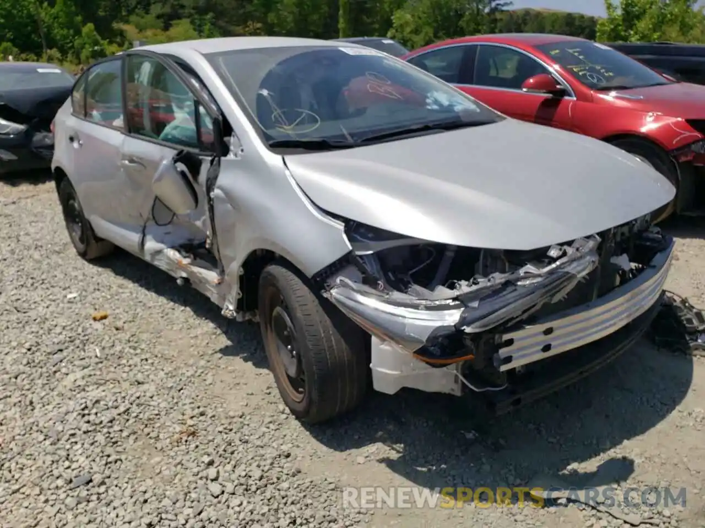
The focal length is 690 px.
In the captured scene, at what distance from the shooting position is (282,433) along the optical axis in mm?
3268

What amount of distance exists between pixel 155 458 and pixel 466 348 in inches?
61.1

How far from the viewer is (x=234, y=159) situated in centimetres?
339

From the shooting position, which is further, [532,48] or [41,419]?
[532,48]

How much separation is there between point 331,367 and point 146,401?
3.88 ft

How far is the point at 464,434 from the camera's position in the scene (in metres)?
3.17

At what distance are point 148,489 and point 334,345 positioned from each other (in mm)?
1002

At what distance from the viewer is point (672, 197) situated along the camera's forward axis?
333 cm

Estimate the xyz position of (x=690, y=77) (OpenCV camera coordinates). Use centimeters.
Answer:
(425, -234, 865)

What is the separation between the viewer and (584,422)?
3213mm

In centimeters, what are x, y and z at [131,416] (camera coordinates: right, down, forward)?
(-111, 77, 346)

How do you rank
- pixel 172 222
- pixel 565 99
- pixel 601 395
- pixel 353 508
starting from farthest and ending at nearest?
1. pixel 565 99
2. pixel 172 222
3. pixel 601 395
4. pixel 353 508

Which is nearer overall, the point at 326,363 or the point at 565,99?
the point at 326,363

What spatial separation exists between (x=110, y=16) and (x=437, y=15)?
22.9m

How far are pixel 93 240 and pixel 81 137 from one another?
0.83 m

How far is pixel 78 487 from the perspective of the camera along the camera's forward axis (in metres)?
2.99

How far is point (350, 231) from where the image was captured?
9.45ft

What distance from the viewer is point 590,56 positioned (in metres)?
6.36

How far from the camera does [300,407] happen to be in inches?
128

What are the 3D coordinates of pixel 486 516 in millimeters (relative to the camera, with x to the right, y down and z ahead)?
(523, 990, 2701)

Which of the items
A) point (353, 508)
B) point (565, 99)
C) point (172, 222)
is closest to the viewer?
point (353, 508)

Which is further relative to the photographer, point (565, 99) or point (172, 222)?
point (565, 99)

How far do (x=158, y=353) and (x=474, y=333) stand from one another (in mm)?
2234
